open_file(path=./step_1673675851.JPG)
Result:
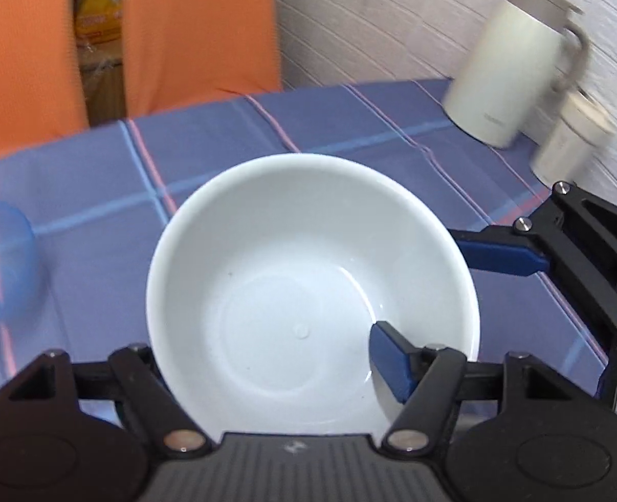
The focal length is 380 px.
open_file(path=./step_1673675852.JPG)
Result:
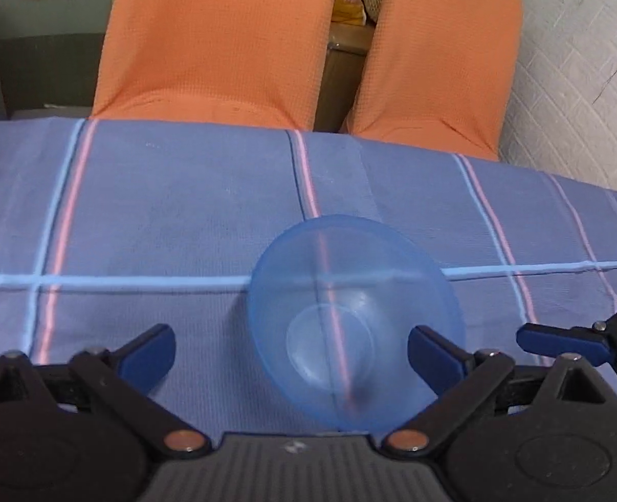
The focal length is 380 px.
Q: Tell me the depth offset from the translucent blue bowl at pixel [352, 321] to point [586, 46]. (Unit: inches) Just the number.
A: 16.7
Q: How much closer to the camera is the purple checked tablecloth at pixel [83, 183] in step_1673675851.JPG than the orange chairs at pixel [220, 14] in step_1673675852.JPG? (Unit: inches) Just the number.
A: 8.8
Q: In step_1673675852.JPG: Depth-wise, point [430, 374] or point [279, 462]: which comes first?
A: point [279, 462]
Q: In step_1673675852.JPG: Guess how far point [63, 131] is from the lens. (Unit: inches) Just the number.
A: 8.6
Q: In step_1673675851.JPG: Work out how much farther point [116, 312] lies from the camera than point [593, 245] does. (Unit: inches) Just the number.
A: 4.6
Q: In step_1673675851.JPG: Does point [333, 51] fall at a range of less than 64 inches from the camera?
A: Yes
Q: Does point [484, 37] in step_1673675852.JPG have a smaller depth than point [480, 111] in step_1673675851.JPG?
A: No
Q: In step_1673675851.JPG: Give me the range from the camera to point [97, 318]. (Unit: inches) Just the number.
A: 9.2
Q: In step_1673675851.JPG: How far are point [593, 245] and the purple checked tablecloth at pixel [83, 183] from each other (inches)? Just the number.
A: 14.6
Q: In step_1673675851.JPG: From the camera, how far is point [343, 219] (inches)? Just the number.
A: 6.0
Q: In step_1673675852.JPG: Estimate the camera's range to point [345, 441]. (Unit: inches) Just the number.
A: 2.5
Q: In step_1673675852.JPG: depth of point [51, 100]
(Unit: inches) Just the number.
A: 43.1
